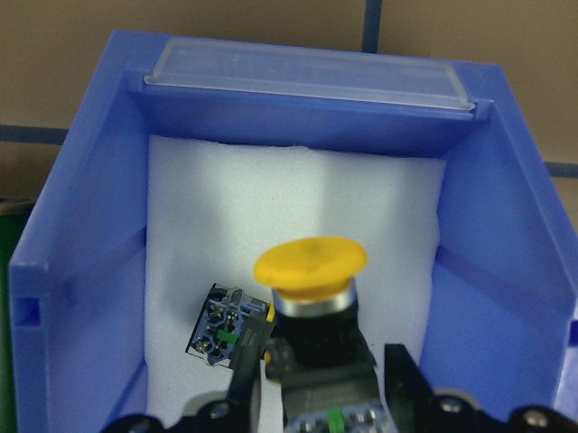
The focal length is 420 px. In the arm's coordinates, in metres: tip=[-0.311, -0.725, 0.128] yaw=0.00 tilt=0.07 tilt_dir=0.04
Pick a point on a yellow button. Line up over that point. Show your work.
Yellow button: at (300, 268)
Spot straight below the gripper: (321, 367)
Offset right in the image ≈ -0.008 m
Offset up in the image ≈ 0.040 m
Image right, in the arm's axes = (cos(yaw), sin(yaw)) = (cos(0.00), sin(0.00)) = (1.000, 0.000)
Image up, in the arm's axes = (-sin(yaw), cos(yaw)) = (0.000, 1.000)
Move = offset right × image right + offset up × image up = -0.008 × (1.000, 0.000) + 0.040 × (0.000, 1.000) = (-0.008, 0.040) m
Goal = tip + move = (-0.311, -0.725) + (-0.008, 0.040) = (-0.319, -0.685) m
Distance to move = √((-0.008)² + 0.040²) = 0.041 m
Lined up before moving (within 0.02 m)? 0.041 ≥ 0.02, so no
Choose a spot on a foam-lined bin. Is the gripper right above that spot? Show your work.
Foam-lined bin: at (500, 343)
Spot straight below the gripper: (321, 367)
Offset right in the image ≈ 0.084 m
Offset up in the image ≈ -0.005 m (measured in the arm's xy plane; from this camera angle, the point appears above the landing spot)
Image right, in the arm's axes = (cos(yaw), sin(yaw)) = (cos(0.00), sin(0.00)) = (1.000, 0.000)
Image up, in the arm's axes = (-sin(yaw), cos(yaw)) = (0.000, 1.000)
Move = offset right × image right + offset up × image up = 0.084 × (1.000, 0.000) + (-0.005) × (0.000, 1.000) = (0.084, -0.005) m
Goal = tip + move = (-0.311, -0.725) + (0.084, -0.005) = (-0.227, -0.730) m
Distance to move = √(0.084² + (-0.005)²) = 0.084 m
Lined up (within 0.02 m)? 0.084 ≥ 0.02, so no
